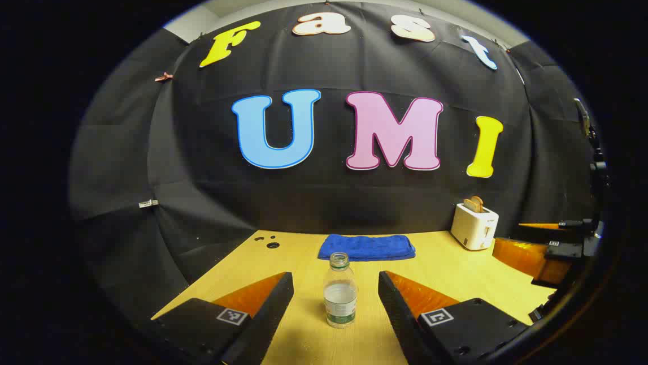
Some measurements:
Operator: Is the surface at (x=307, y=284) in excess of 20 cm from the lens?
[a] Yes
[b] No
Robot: a
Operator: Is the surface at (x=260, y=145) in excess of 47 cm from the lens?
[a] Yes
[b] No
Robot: a
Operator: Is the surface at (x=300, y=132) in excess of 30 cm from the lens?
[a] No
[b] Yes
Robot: b
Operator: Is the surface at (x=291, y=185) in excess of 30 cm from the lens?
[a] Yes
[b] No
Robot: a
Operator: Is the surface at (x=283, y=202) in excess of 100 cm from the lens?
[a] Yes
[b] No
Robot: b
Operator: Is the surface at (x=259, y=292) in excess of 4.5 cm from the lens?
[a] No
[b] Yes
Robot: b
